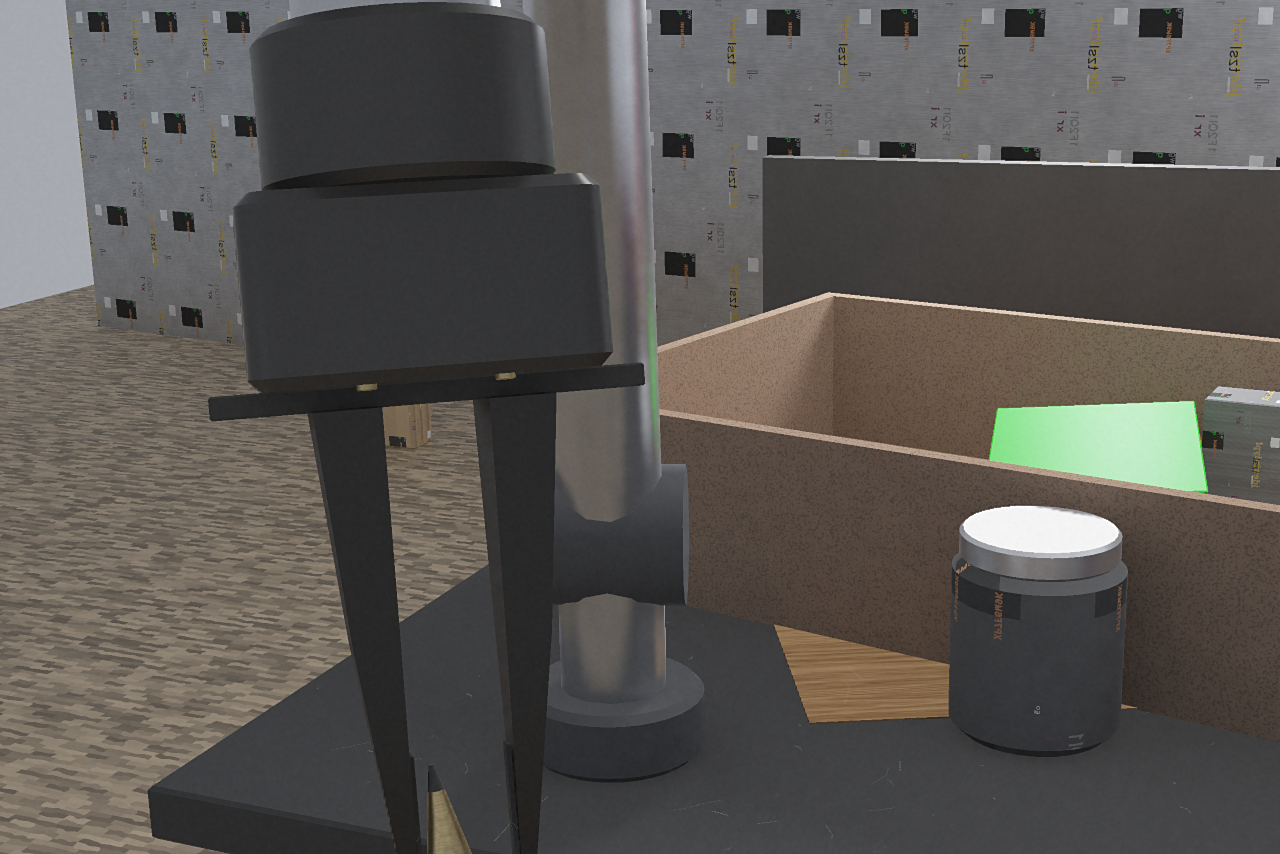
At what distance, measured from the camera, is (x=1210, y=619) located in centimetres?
90.5

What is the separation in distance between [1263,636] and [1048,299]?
729 mm

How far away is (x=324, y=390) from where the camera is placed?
0.44m

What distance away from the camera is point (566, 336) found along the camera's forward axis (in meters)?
0.44

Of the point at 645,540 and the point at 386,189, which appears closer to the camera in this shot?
the point at 386,189

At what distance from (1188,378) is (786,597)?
407 millimetres

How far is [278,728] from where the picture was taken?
941 mm

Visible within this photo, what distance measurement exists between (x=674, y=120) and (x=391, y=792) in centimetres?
419.5

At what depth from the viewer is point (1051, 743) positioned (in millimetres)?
877

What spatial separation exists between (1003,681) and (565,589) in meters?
0.22

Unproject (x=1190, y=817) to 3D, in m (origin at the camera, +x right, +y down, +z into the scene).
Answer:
(0.254, 0.180, 0.823)

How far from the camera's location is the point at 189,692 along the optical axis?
9.613 ft

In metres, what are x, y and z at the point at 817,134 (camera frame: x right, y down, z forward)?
(0.432, -0.712, 4.338)

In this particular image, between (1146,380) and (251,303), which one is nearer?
(251,303)

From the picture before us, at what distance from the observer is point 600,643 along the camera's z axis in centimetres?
86.9

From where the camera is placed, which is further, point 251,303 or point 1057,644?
point 1057,644

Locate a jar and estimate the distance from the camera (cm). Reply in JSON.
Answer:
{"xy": [1037, 630], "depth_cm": 86.3}

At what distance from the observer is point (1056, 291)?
62.20 inches
